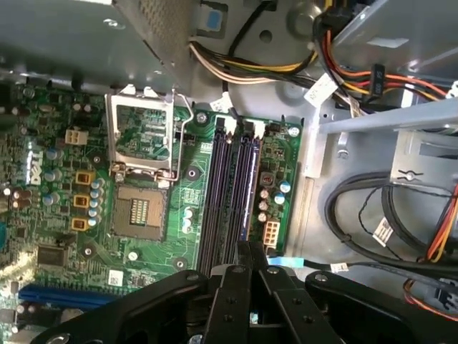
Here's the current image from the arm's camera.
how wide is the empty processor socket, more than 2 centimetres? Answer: Yes.
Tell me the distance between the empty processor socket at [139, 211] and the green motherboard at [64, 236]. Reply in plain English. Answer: roughly 6.5 centimetres
